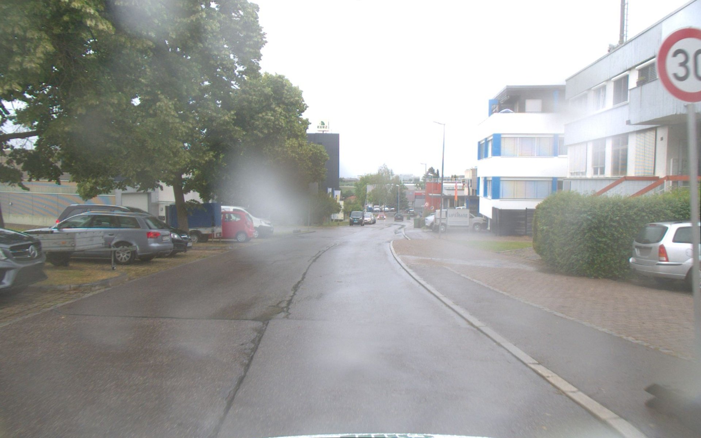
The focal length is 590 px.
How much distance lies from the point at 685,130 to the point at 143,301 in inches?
846

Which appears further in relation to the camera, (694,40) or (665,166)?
(665,166)

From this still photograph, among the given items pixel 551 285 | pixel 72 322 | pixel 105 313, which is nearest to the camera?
pixel 72 322

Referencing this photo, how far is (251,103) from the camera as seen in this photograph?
2456 centimetres

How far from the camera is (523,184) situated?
46329mm

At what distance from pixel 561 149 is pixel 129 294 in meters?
49.0

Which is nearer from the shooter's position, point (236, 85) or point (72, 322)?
point (72, 322)

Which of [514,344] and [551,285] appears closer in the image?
[514,344]

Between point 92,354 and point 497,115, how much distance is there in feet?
141

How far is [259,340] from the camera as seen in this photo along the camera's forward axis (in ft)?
24.0

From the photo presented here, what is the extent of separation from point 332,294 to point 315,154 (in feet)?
90.0

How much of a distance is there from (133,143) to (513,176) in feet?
120

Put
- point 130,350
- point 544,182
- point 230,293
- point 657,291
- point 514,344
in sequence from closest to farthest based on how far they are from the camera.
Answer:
point 130,350, point 514,344, point 230,293, point 657,291, point 544,182

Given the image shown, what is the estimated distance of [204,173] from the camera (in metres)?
25.5

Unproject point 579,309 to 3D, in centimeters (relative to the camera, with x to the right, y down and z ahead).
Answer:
(375, 150, 989)

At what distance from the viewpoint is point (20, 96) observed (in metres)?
9.27

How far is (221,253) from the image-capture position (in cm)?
2303

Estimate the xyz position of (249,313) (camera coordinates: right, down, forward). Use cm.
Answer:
(-167, 146, 920)

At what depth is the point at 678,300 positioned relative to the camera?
432 inches

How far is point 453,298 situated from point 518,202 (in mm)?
36522

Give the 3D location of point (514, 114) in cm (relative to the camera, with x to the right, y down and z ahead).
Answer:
(1231, -748, 4588)

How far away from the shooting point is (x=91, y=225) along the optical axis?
17.0 metres

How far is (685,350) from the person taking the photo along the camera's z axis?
6802mm
